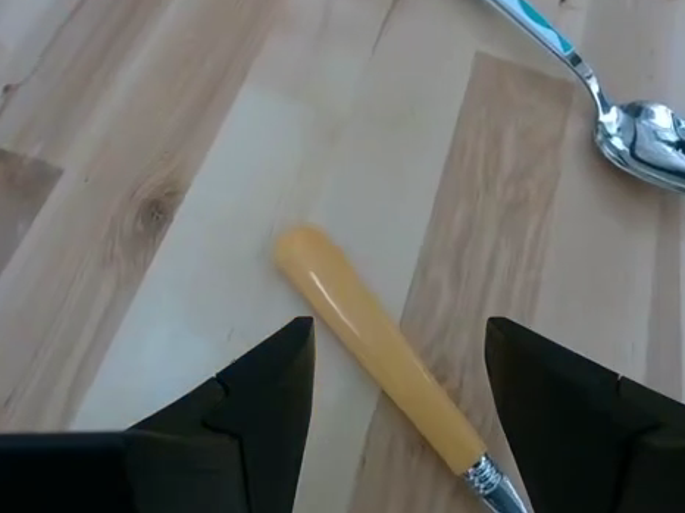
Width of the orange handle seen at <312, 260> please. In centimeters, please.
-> 1.6 centimeters.
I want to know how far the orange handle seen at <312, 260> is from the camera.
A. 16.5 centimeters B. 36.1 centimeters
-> A. 16.5 centimeters
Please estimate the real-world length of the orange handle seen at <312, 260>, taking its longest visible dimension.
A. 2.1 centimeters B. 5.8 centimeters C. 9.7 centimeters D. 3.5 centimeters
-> C. 9.7 centimeters
